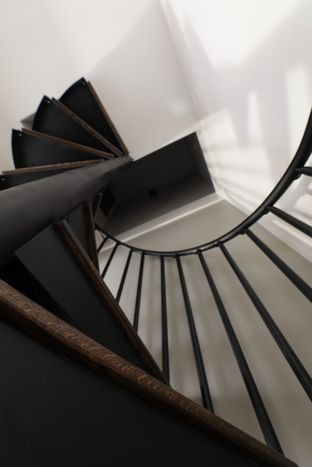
less depth (the vertical metal railing rod seen at <243, 366> vs the wooden stair nosing seen at <53, 166>):
vertical metal railing rod
